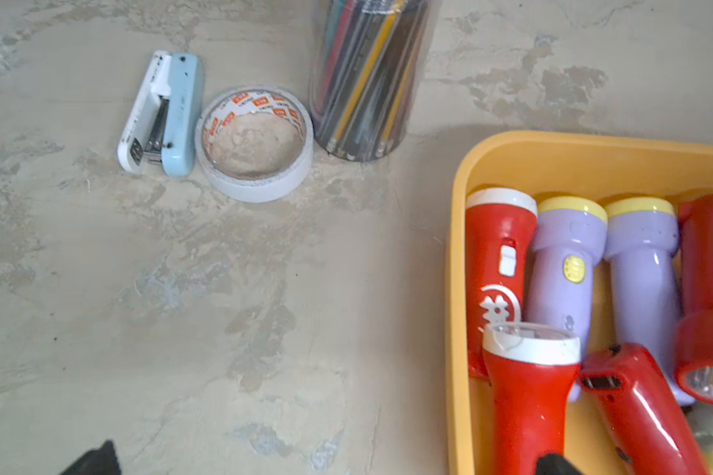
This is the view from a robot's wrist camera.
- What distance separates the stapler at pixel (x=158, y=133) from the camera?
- It's roughly 33.0 cm from the lens.
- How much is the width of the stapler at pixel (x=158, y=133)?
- Looks like 5.0 cm.
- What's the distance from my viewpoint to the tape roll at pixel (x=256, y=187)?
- Approximately 31.3 cm.
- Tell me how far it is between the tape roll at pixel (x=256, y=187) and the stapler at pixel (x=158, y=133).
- Estimated: 8.9 cm.
